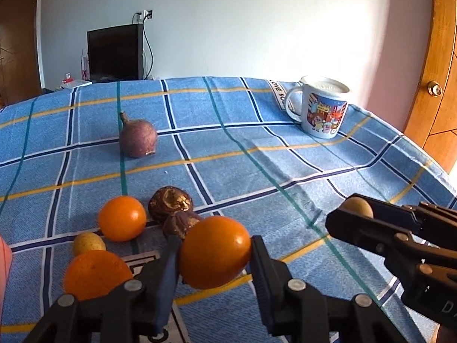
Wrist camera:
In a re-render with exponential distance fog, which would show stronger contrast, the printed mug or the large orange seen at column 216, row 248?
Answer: The large orange.
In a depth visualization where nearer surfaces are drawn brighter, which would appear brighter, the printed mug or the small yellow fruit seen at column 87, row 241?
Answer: The small yellow fruit.
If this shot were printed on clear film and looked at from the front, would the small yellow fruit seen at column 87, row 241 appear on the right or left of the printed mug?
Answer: Left.
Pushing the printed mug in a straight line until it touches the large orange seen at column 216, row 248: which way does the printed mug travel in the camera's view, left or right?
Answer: Left.
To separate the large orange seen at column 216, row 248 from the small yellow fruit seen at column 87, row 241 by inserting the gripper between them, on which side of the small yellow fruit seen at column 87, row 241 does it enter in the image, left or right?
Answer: Right.
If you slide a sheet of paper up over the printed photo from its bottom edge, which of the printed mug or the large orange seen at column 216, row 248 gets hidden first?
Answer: The large orange.
